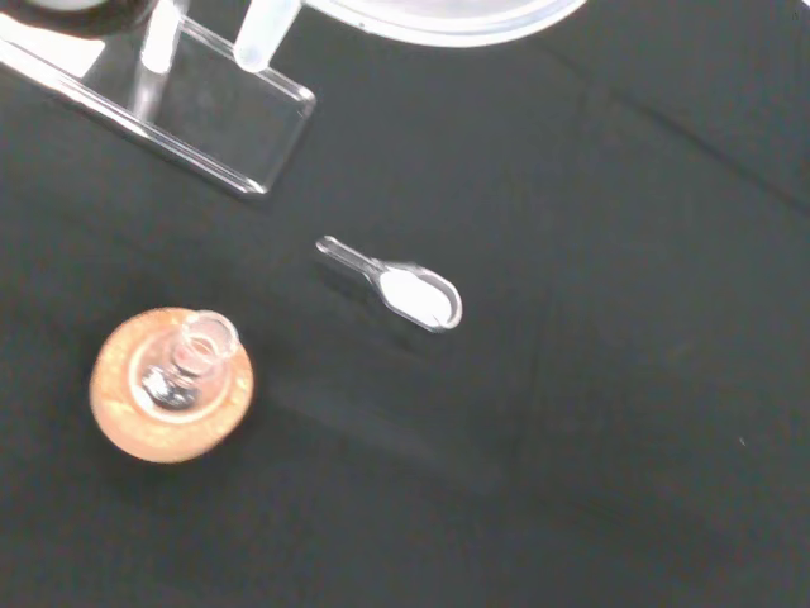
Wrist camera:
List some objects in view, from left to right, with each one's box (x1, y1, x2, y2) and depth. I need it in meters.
clear plastic tray: [0, 14, 315, 195], 0.513 m
round wooden stand: [90, 308, 253, 464], 0.386 m
small glass vial: [130, 312, 239, 423], 0.383 m
clear plastic spoon: [316, 236, 462, 333], 0.522 m

